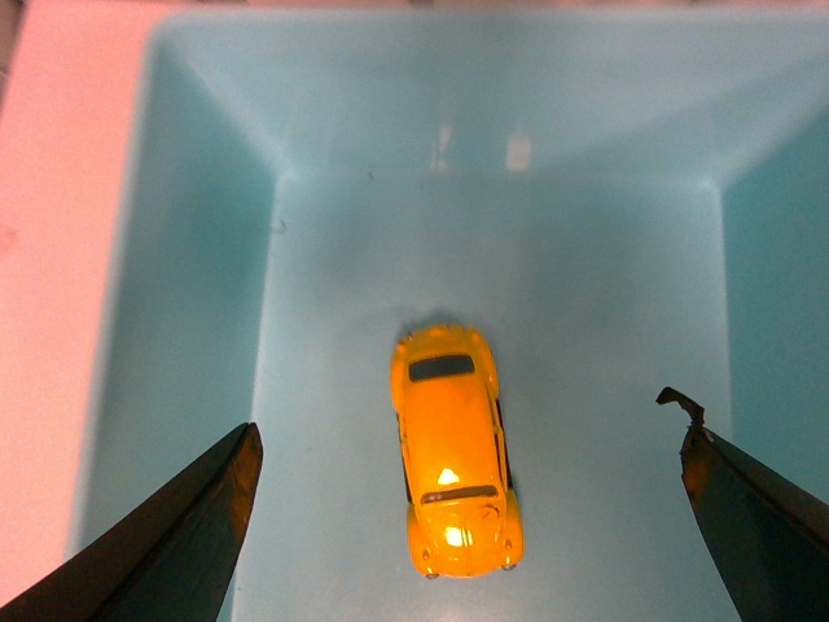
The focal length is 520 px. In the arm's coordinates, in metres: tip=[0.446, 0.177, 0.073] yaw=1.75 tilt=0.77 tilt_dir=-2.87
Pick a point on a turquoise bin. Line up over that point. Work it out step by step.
Turquoise bin: pixel (593, 187)
Where the gripper would land: (455, 437)
Gap right in the image ≈ 0.065 m
Gap up in the image ≈ 0.117 m
Image right, in the arm's axes = (cos(yaw), sin(yaw)) = (cos(1.75), sin(1.75)) = (-0.178, 0.984)
Image up, in the arm's axes = (-sin(yaw), cos(yaw)) = (-0.984, -0.178)
Move = gap right * image right + gap up * image up = 0.065 * (-0.178, 0.984) + 0.117 * (-0.984, -0.178) = (-0.127, 0.043) m
New position = tip + move = (0.446, 0.177) + (-0.127, 0.043) = (0.319, 0.220) m
Length of the move = sqrt((-0.127)^2 + 0.043^2) = 0.134 m
Already lined up (within 0.02 m)? 0.134 >= 0.02, so no
